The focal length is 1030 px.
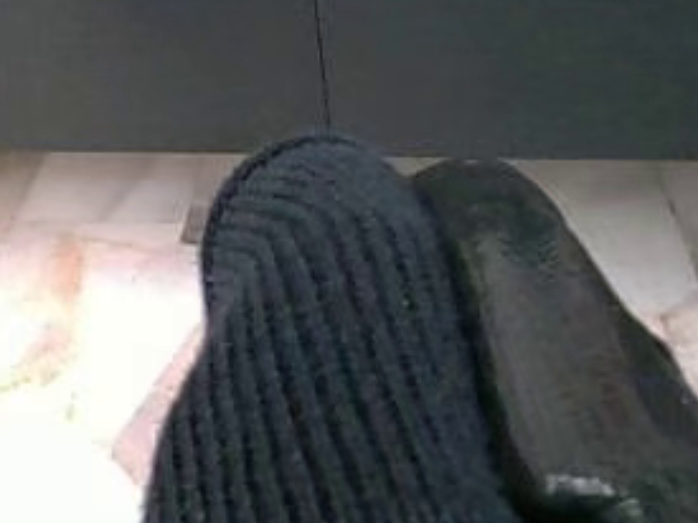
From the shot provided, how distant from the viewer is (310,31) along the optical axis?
846 millimetres

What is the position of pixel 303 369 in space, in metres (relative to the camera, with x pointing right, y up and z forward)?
(-0.003, -0.007, 0.064)

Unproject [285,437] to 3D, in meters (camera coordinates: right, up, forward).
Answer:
(-0.004, -0.011, 0.064)

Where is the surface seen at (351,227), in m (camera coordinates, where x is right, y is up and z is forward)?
(0.000, 0.002, 0.070)

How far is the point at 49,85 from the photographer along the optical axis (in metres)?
0.920

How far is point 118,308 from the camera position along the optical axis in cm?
112.3

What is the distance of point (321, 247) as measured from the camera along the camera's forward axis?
0.225ft

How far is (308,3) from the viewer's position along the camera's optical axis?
2.713 feet

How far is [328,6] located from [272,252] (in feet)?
2.579

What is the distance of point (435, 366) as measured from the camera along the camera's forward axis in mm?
66

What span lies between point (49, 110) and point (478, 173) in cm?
91.5

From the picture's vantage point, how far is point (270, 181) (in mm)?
70

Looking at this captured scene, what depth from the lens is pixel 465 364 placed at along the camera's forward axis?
6.7 cm

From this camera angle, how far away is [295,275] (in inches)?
2.65
